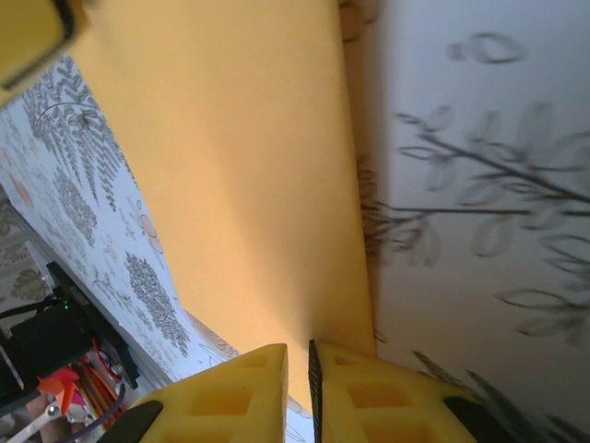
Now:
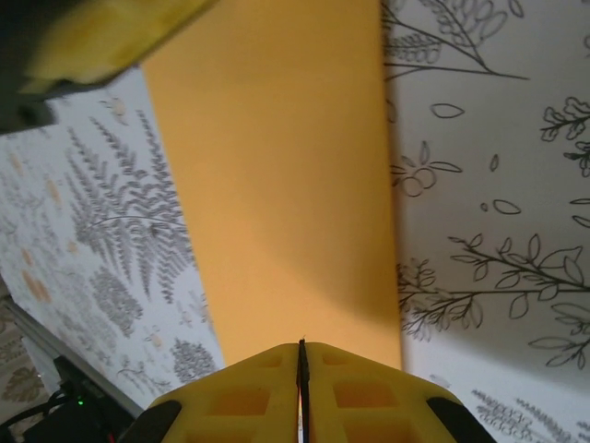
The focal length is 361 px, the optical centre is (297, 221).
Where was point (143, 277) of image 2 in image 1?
[89, 179]
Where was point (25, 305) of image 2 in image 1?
[20, 209]
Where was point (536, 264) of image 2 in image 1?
[532, 162]
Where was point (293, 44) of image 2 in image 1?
out of view
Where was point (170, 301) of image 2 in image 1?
[114, 208]
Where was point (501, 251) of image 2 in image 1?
[475, 138]
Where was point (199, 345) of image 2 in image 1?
[144, 261]
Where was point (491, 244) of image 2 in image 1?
[463, 125]
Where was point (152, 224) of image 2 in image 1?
[83, 112]
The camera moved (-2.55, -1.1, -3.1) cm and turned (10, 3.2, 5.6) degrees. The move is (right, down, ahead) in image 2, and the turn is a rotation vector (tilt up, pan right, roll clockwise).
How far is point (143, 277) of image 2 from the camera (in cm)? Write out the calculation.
In image 1: (89, 179)
Lens distortion: small
With the camera's turn undone = (89, 179) rotated by (-10, -3.2, -5.6) degrees = (61, 264)
Disparity in x = 61 − 143 = -82 px
Pixels from centre = 61 − 297 = -236 px
Depth = (focal length × move right − pixels from centre × move ahead) ÷ disparity = (361 × (-2.55) − (-236) × (-3.1)) ÷ (-82) = (-920.55 − 731.6) ÷ (-82) = -1652.15 ÷ (-82) = 20.1 cm
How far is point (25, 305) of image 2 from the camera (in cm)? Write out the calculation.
In image 1: (20, 209)
Lens distortion: small
With the camera's turn undone = (20, 209) rotated by (-10, -3.2, -5.6) degrees = (-15, 303)
Disparity in x = -15 − 25 = -40 px
Pixels from centre = -15 − 297 = -312 px
Depth = (focal length × move right − pixels from centre × move ahead) ÷ disparity = (361 × (-2.55) − (-312) × (-3.1)) ÷ (-40) = (-920.55 − 967.2) ÷ (-40) = -1887.75 ÷ (-40) = 47.2 cm
